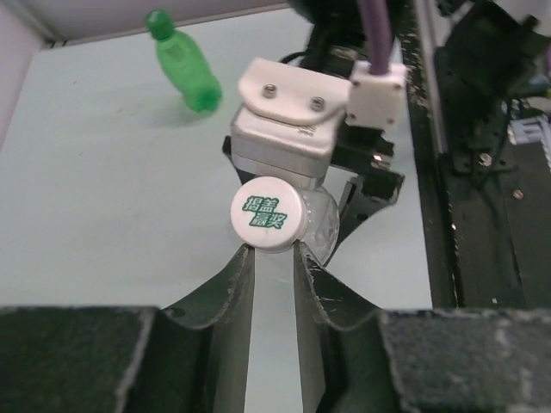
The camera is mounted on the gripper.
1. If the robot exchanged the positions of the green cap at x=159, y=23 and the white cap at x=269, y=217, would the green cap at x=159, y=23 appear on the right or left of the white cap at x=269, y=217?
Right
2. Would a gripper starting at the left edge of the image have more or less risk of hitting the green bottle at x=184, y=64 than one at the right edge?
More
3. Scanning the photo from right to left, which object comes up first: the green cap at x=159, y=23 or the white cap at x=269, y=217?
The white cap
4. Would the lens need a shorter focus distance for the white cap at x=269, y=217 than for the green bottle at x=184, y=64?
Yes
